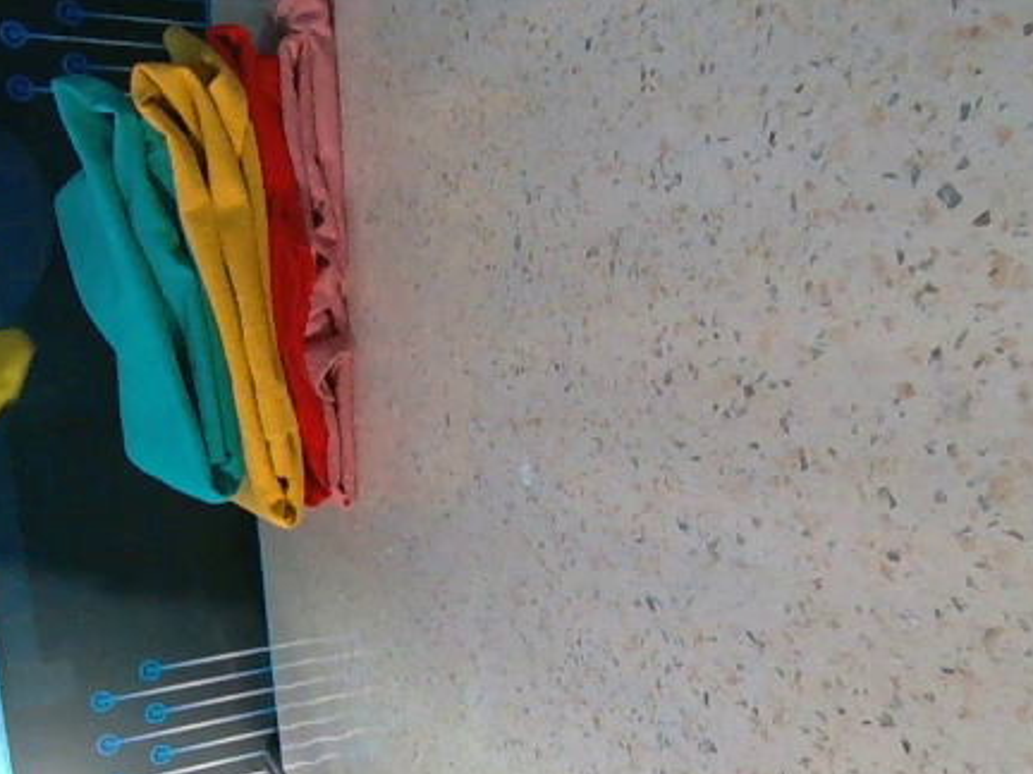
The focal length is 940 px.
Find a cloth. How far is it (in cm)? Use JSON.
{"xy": [115, 209], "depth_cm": 41.4}
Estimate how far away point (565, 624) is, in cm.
28.7
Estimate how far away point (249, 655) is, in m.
0.79
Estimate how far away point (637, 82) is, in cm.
22.1
